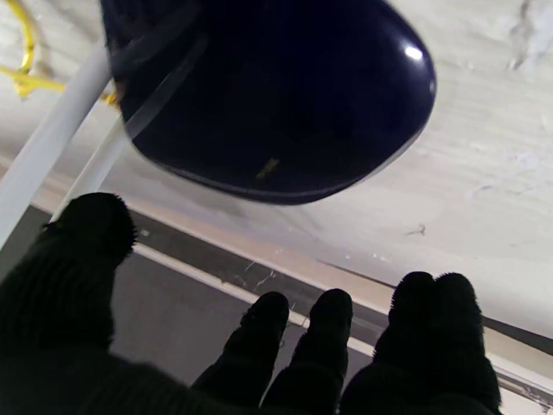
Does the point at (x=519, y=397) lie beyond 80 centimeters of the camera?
No

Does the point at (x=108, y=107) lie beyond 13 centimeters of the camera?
Yes

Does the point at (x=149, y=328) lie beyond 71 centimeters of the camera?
No

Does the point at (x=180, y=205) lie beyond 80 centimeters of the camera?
No

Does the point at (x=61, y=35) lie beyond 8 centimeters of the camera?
Yes

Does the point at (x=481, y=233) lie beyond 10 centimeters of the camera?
Yes

